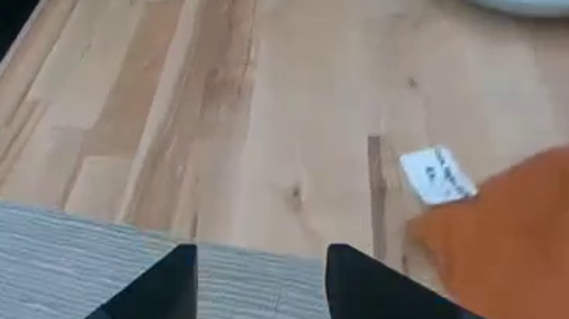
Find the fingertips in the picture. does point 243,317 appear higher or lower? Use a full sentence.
In the picture, point 243,317 appears lower than the fingertips.
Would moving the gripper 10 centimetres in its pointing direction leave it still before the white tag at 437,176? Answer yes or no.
Yes.
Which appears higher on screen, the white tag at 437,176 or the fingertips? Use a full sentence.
In the photo, the white tag at 437,176 appears higher than the fingertips.
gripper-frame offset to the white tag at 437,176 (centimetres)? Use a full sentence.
Shift 14 centimetres to the right, 6 centimetres down and 23 centimetres forward.
